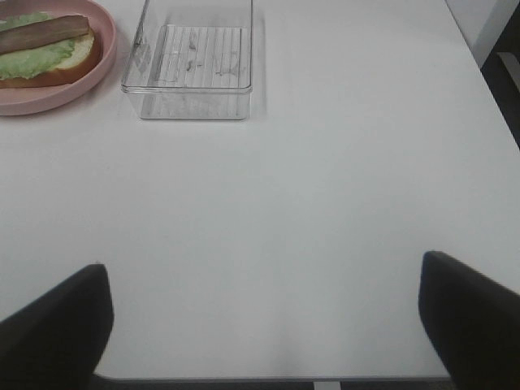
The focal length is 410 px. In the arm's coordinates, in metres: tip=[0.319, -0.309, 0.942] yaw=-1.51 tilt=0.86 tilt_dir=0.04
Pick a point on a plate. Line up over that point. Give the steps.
Plate: at (17, 101)
Going straight down, the gripper lands at: (248, 358)
Error right in the picture: about -0.256 m
Error up in the picture: about 0.266 m
Picture right, in the arm's axes = (cos(yaw), sin(yaw)) = (cos(-1.51), sin(-1.51)) = (0.061, -0.998)
Picture up, in the arm's axes = (-sin(yaw), cos(yaw)) = (0.998, 0.061)
Move = error right * picture right + error up * picture up = -0.256 * (0.061, -0.998) + 0.266 * (0.998, 0.061) = (0.250, 0.272) m
Goal = tip + move = (0.319, -0.309) + (0.250, 0.272) = (0.569, -0.037) m
Distance to move = sqrt(0.250^2 + 0.272^2) = 0.369 m
Lined up before moving (within 0.02 m)? 0.369 >= 0.02, so no
